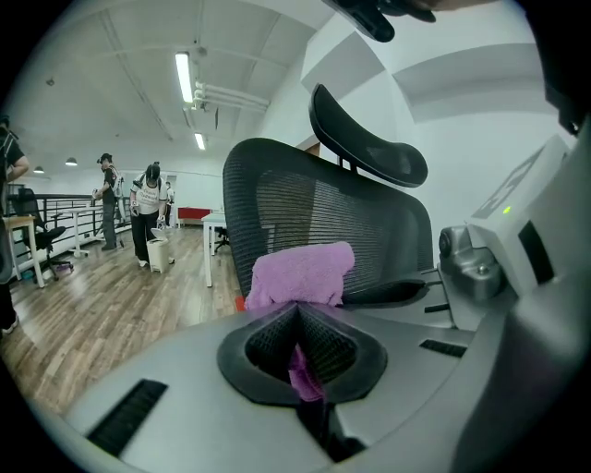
pixel (226, 258) camera distance:
98.8in.
sensor-to-pixel (331, 115) distance:
6.8in.
range to pixel (182, 297):
48.0in.
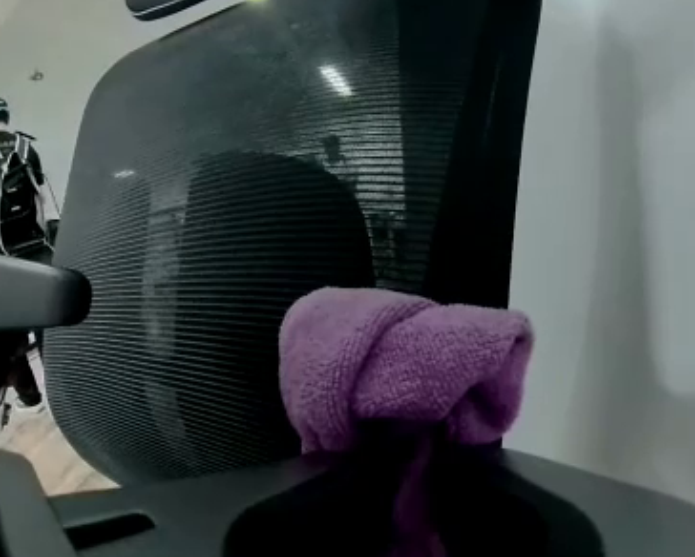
pixel (214, 309) camera distance:
6.4in.
sensor-to-pixel (294, 268) distance:
5.8in.
range to pixel (315, 439):
3.3in.
